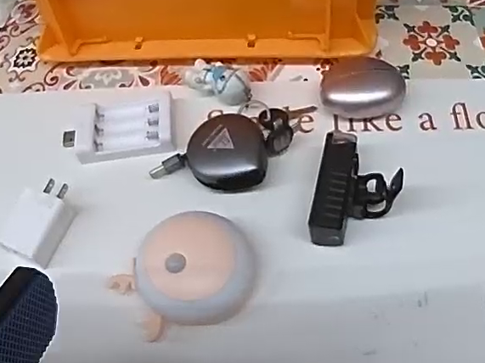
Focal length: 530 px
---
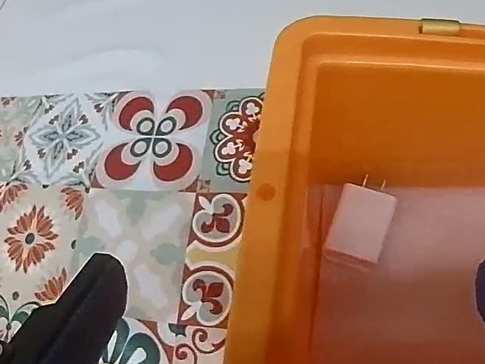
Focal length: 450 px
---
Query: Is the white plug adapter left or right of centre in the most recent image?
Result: right
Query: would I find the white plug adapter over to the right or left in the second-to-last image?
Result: left
